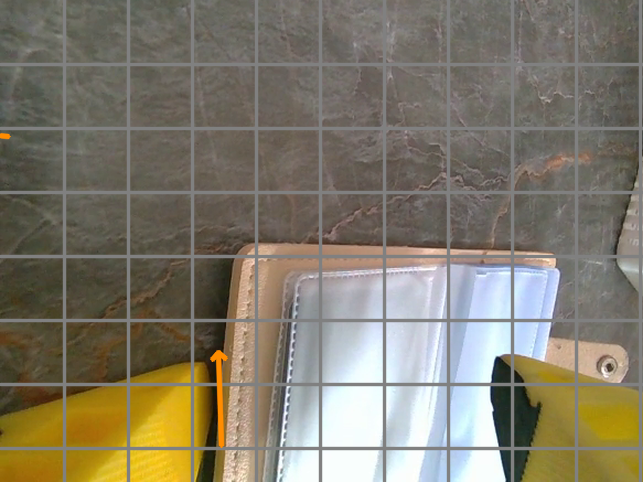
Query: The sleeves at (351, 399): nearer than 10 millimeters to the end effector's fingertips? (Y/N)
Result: N
